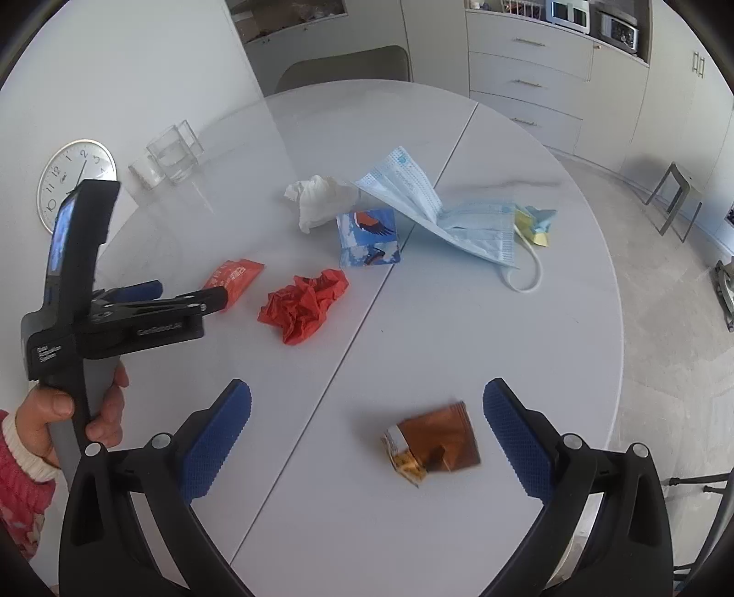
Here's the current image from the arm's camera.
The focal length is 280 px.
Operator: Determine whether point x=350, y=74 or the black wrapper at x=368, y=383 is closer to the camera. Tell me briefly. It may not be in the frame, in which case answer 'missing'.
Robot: missing
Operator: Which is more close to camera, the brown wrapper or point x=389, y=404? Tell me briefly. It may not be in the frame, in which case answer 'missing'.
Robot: The brown wrapper, by the look of it.
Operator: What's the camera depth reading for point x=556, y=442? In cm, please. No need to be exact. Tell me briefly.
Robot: Approximately 6 centimetres.
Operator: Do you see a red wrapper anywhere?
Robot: yes
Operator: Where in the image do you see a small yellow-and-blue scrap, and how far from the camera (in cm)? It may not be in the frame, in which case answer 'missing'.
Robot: x=535, y=225, 24 centimetres
